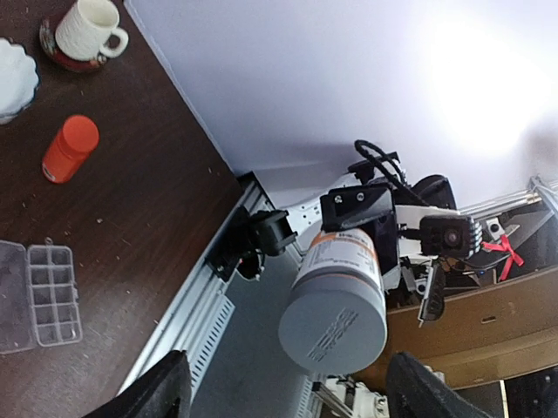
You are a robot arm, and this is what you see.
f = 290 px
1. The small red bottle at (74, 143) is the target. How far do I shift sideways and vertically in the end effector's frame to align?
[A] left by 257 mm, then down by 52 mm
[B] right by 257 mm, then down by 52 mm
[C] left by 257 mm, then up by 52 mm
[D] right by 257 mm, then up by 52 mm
C
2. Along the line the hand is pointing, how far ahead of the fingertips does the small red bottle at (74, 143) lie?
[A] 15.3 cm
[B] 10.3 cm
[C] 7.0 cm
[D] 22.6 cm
D
